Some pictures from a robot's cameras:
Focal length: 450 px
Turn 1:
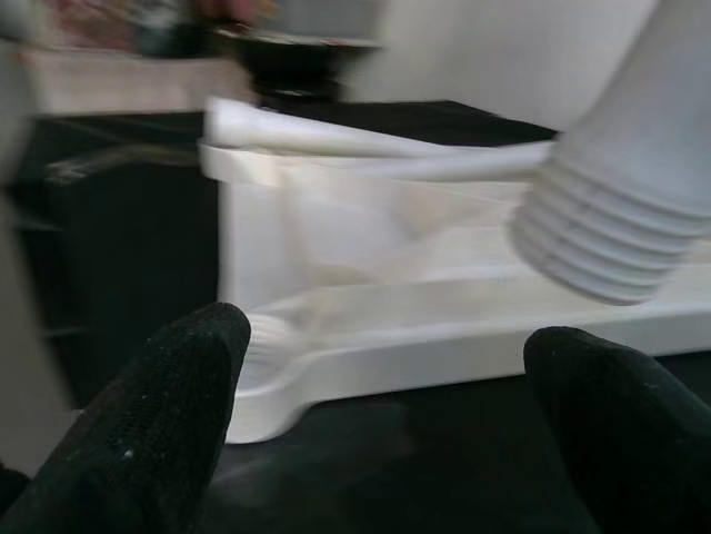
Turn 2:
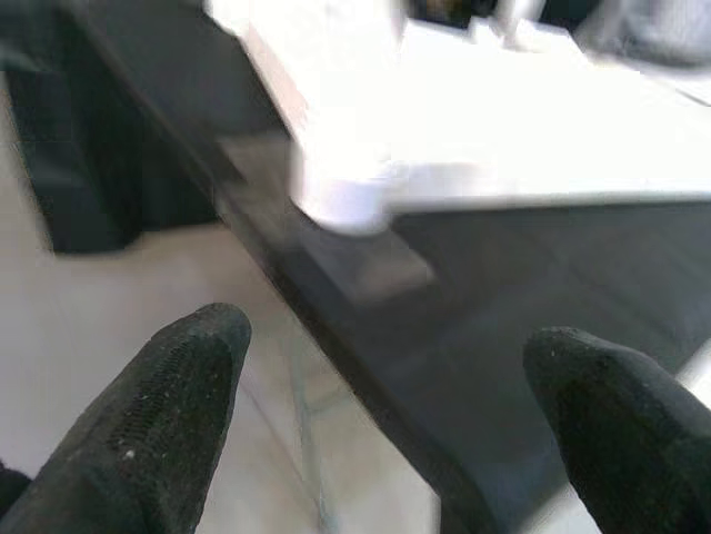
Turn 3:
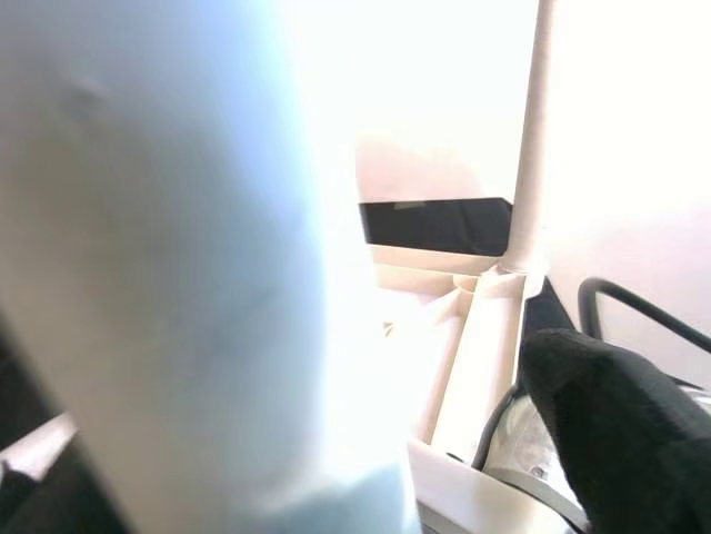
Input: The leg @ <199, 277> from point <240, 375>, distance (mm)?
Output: about 17mm
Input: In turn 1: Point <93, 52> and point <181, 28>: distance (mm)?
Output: about 196mm
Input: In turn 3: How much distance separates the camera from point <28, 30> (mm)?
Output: about 71mm
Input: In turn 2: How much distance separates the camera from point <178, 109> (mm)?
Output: about 322mm
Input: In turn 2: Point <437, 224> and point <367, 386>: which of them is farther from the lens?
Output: point <437, 224>
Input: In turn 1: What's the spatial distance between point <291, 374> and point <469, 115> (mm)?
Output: about 784mm
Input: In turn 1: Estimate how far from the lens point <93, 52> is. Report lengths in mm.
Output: about 946mm
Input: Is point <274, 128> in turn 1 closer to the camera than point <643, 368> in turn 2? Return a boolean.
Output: false
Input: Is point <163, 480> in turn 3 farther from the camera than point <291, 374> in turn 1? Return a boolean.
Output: false
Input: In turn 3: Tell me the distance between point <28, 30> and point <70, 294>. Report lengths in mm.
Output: about 42mm
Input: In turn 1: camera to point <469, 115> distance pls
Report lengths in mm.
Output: about 854mm
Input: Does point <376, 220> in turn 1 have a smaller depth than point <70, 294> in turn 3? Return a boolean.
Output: false
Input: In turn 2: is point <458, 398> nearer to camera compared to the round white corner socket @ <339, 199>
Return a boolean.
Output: true
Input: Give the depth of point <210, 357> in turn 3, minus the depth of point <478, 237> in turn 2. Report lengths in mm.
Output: -222mm
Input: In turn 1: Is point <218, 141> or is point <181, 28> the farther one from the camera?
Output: point <181, 28>
